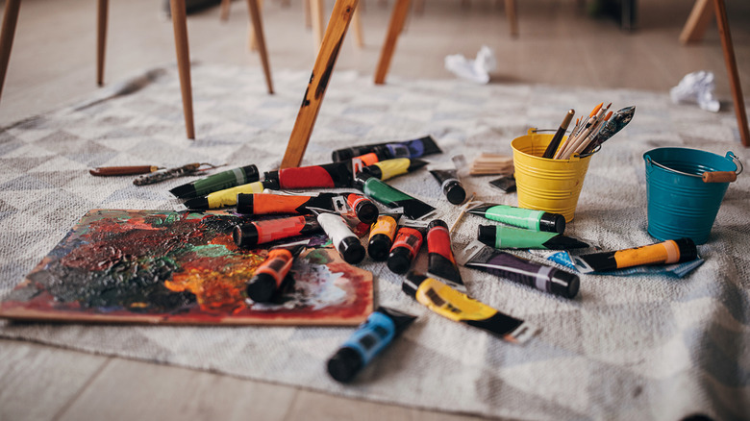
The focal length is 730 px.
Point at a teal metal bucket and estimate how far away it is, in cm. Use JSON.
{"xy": [685, 191], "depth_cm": 93.7}
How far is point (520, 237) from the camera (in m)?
0.958
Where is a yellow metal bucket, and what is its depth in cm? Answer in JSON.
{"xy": [547, 176], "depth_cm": 99.6}
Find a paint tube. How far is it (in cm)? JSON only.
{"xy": [464, 309], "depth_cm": 84.3}
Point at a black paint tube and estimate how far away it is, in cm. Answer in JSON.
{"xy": [521, 270], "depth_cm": 89.1}
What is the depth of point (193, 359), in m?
0.778
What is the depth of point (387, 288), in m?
0.884
